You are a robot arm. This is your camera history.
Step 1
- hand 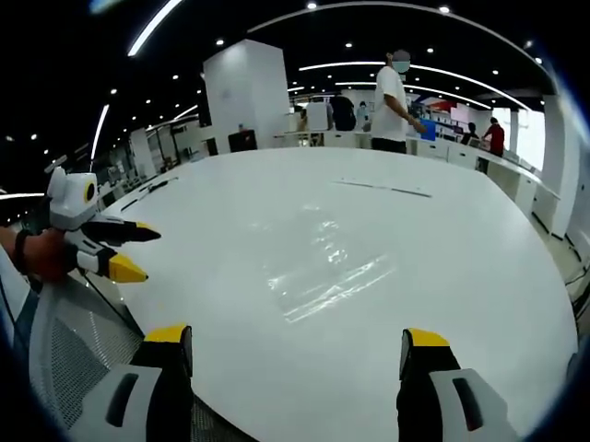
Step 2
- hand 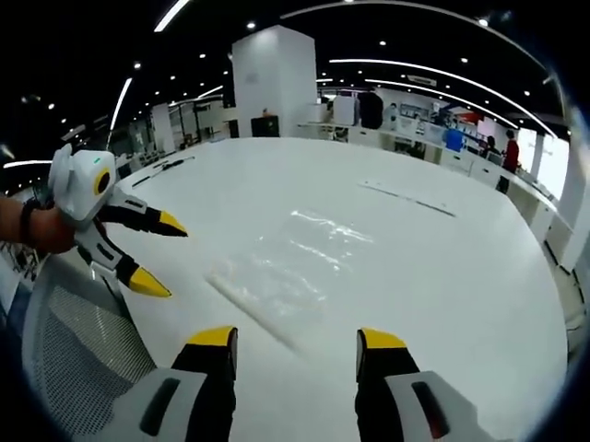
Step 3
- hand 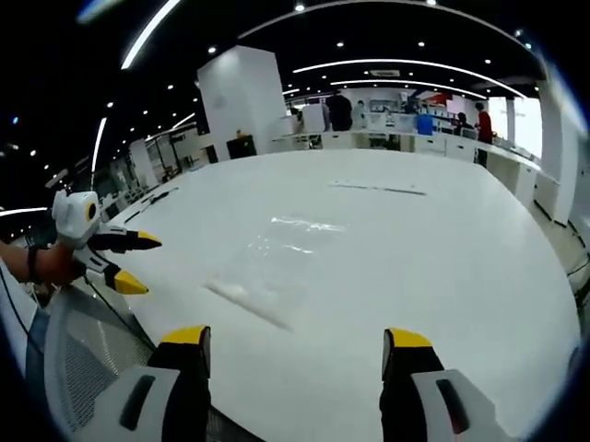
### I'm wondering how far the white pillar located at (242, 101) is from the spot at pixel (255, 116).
13 inches

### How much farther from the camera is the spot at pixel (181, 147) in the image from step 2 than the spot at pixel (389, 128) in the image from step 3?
116 inches

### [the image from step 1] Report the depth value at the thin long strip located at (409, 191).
18 inches

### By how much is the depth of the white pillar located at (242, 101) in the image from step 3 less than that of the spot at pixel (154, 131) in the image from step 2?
81 inches

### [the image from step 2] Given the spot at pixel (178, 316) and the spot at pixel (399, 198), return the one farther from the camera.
the spot at pixel (399, 198)

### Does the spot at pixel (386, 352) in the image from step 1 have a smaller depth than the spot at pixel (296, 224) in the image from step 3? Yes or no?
yes

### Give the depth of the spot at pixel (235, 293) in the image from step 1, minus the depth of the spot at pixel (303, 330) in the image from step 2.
2 inches

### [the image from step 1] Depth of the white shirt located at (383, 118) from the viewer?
48 inches

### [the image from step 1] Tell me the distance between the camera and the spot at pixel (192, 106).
174 inches

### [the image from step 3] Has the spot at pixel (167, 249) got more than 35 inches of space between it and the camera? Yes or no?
no

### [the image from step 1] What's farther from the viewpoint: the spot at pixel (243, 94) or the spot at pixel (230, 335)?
the spot at pixel (243, 94)

